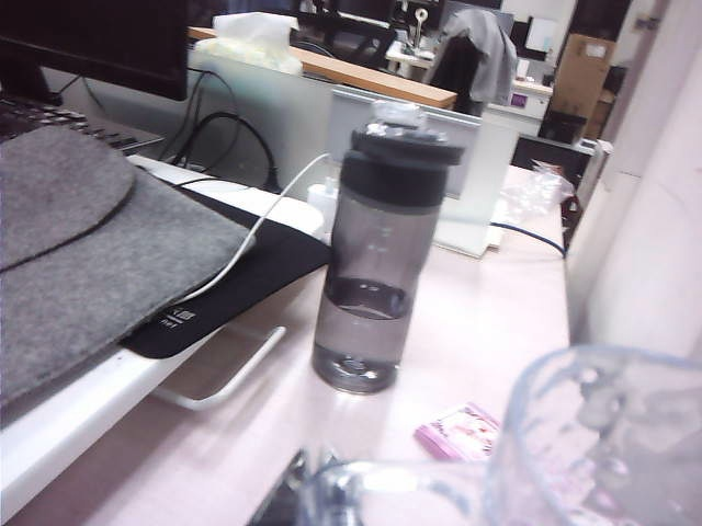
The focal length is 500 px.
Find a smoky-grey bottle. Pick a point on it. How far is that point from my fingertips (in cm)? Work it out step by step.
Where the fingertips would meet: at (311, 463), depth ≈ 9.5 cm
Smoky-grey bottle: at (396, 164), depth ≈ 29.5 cm
Ahead = object depth - fingertip depth = 29.5 - 9.5 = 20.0 cm
Right of the fingertips ≈ 3.1 cm
Down from the fingertips ≈ -9.7 cm
Straight-line distance = √(ahead² + right² + down²) = √(20.0² + 3.1² + (-9.7)²) = 22.4 cm
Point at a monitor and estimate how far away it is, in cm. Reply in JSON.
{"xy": [125, 43], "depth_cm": 46.5}
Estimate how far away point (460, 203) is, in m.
0.626
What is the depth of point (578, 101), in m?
4.370
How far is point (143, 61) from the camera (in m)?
0.467
